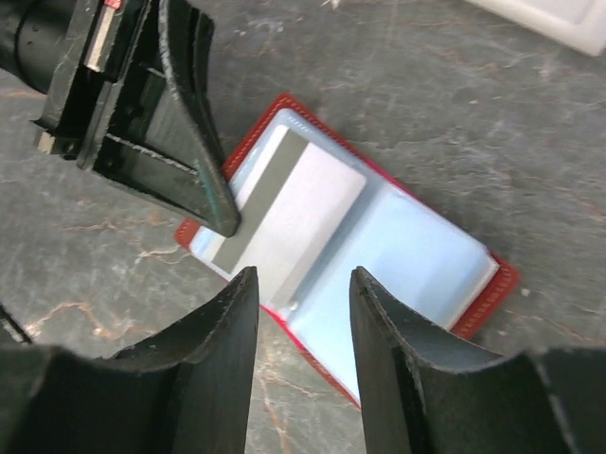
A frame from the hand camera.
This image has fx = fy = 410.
> How far is pixel (202, 109) from where the picture was taken? Reply in plain English.
Maybe 22.0 cm.
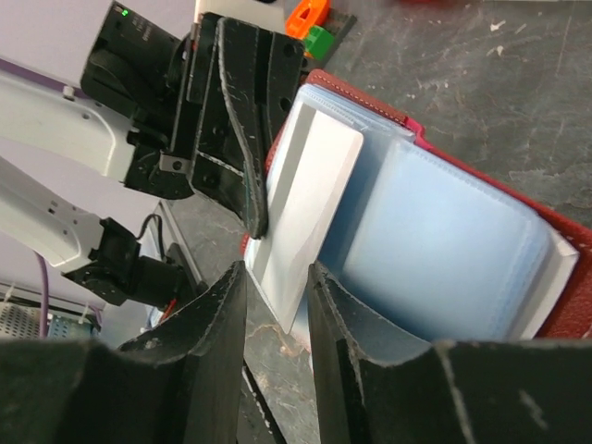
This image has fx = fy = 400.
> How far is pixel (191, 332) from where the picture was taken? Reply in plain English.
Maybe 8.1 cm.
